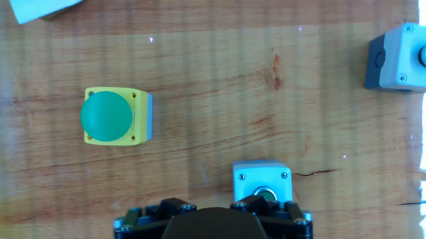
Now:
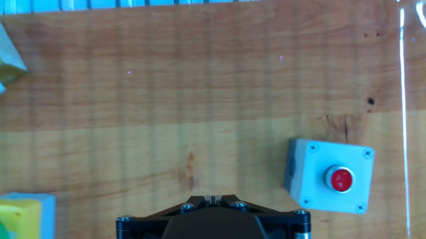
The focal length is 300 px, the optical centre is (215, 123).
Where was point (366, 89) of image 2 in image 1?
out of view
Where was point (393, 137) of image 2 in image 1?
out of view
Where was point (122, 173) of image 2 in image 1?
[213, 74]
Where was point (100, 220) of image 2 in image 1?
[193, 118]
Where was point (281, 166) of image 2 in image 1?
[361, 67]
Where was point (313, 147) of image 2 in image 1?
[408, 28]
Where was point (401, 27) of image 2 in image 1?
out of view
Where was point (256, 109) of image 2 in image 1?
[338, 13]
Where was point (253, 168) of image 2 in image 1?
[335, 70]
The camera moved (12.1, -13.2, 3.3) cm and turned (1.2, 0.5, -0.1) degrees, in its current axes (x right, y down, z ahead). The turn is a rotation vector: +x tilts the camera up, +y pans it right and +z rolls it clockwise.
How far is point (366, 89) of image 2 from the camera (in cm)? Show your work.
In image 1: out of view, so can't triangulate
Depth by eye ≈ 41.2 cm
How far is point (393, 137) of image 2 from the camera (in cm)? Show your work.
In image 1: out of view, so can't triangulate
Depth by eye ≈ 41.3 cm
